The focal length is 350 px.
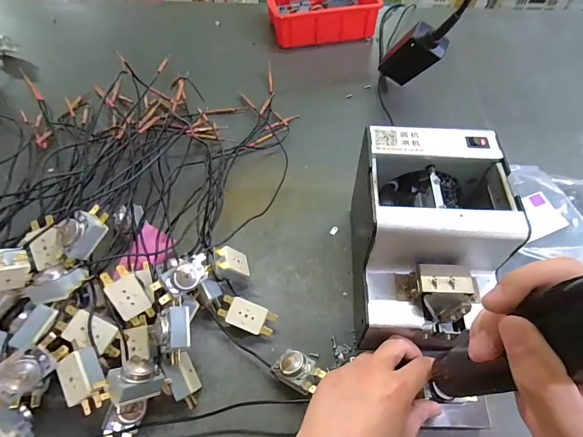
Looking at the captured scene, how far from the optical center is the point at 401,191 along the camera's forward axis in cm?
37.7

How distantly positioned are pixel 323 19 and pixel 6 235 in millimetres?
570

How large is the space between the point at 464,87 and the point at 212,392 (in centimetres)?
58.8

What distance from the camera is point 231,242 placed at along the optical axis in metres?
0.44

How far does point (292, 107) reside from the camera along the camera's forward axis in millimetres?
566

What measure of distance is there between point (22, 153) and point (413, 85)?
1.946 ft

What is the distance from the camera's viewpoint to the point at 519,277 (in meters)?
0.17

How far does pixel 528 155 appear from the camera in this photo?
495mm

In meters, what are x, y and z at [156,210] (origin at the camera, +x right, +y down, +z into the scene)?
(-0.165, -0.010, 0.445)

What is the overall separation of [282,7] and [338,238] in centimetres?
50.3

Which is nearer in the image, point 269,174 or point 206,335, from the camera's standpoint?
point 206,335

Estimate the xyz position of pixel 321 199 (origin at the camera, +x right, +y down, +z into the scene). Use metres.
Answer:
(0.042, -0.026, 0.472)

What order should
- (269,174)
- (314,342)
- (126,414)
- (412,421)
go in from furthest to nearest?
(269,174) > (314,342) > (126,414) > (412,421)

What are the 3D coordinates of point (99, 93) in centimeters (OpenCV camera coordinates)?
(-30.8, -20.3, 59.3)

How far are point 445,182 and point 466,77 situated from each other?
346 millimetres

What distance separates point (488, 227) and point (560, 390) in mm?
152

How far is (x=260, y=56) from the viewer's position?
65.6 centimetres

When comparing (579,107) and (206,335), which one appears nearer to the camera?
(206,335)

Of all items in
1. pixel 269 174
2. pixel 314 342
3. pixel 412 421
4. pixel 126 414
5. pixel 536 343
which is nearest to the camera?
pixel 536 343

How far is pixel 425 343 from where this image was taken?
0.31 m

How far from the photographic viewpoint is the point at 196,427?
0.33 m

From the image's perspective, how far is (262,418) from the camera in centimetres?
33.2

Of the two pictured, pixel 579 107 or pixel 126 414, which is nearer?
pixel 126 414
